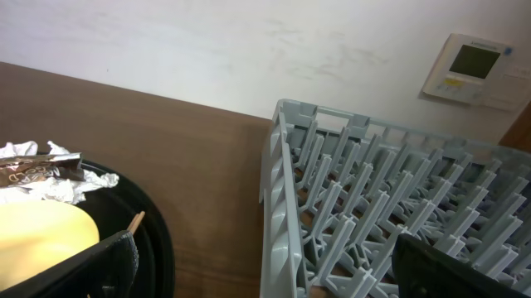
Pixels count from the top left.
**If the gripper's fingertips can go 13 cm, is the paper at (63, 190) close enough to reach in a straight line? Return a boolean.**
false

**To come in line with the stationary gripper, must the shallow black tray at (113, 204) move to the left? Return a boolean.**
false

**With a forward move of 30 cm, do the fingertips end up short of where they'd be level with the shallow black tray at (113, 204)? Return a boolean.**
false

